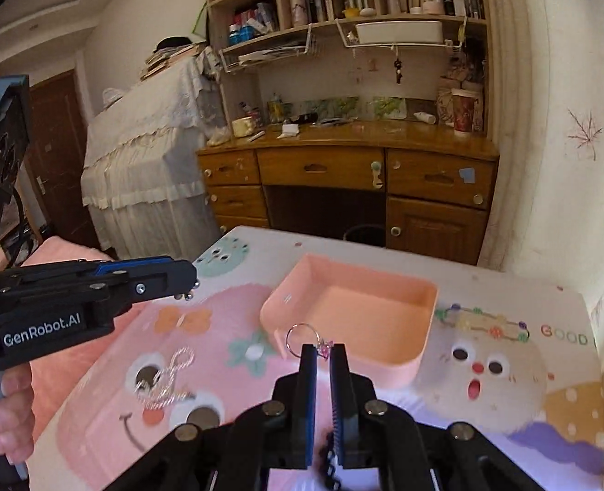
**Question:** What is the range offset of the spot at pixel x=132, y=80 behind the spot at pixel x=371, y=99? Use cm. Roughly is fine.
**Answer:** 24 centimeters

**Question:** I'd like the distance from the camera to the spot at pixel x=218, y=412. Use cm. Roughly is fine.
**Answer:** 25 centimeters

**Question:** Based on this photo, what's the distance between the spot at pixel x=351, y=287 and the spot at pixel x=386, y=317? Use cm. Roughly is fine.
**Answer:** 7 centimeters

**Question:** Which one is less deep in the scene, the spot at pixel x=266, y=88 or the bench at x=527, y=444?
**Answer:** the bench at x=527, y=444

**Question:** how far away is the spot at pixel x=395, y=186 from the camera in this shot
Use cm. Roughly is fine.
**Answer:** 85 centimeters

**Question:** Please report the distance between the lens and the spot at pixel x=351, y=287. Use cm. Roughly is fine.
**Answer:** 36 centimeters

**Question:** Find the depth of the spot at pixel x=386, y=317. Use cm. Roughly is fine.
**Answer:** 32 centimeters

